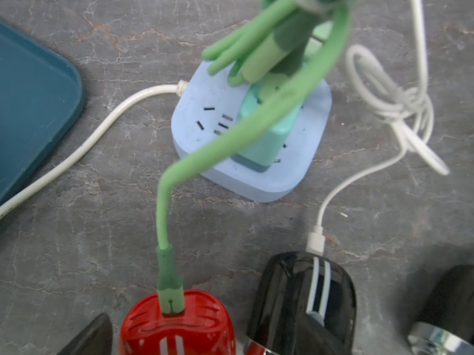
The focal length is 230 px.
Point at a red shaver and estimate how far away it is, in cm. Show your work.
Pixel: (176, 352)
Opposite edges: (119, 342), (235, 342)
Apparent span = 235 - 119 = 116 px
Physical span ≈ 5.3 cm
Depth = focal length × physical span / apparent span = 230 × 5.3 / 116 = 10.5 cm
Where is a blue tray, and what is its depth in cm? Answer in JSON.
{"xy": [8, 88], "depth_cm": 19.1}
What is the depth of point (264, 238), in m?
0.165
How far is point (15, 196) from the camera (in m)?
0.153
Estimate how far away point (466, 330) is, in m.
0.124
